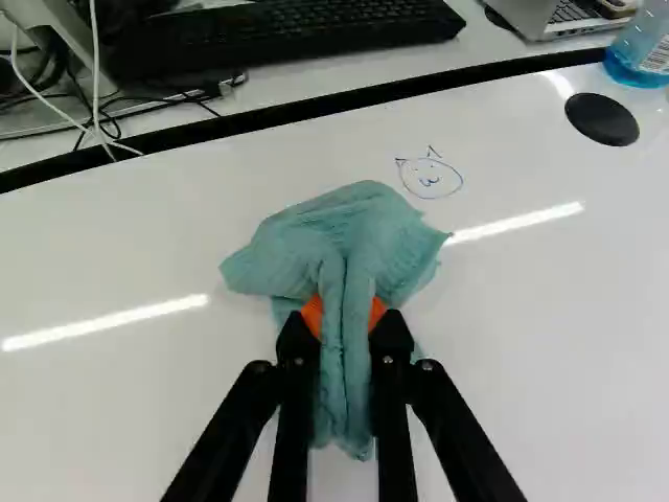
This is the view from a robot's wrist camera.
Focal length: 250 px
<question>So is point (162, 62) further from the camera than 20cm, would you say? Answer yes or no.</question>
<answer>yes</answer>
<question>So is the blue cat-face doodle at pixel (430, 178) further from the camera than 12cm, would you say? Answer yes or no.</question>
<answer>yes</answer>
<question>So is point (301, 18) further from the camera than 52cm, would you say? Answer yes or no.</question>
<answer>no</answer>
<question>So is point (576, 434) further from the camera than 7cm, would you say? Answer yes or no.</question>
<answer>yes</answer>
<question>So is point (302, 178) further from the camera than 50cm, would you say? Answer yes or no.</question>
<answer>no</answer>
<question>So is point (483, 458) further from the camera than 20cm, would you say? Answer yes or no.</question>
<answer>no</answer>
